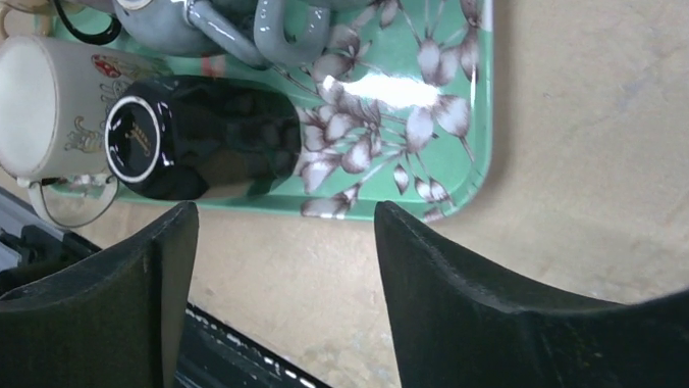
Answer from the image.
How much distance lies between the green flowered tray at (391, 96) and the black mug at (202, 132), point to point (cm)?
12.0 centimetres
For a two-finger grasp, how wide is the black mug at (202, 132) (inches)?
2.8 inches
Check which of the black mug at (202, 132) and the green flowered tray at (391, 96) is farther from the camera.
the green flowered tray
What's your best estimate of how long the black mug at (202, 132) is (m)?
0.126 metres
